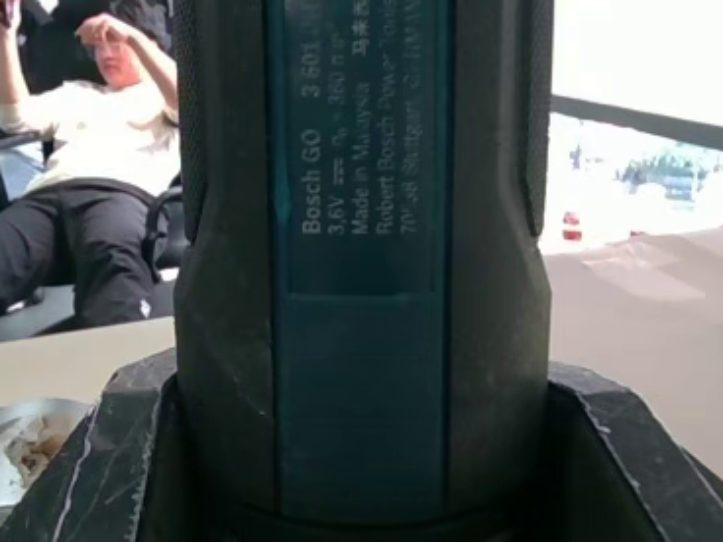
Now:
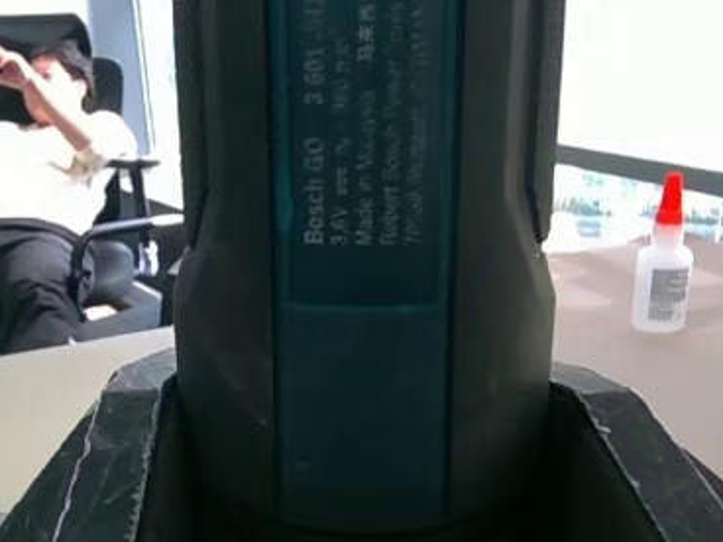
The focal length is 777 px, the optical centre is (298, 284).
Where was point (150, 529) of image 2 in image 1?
on the gripper
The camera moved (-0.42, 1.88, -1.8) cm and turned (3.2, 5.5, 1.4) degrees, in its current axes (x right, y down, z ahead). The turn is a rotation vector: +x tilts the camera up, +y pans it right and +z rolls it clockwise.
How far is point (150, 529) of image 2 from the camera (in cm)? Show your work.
Match in image 1: it moves with the camera, so can't triangulate
Depth: about 6.3 cm
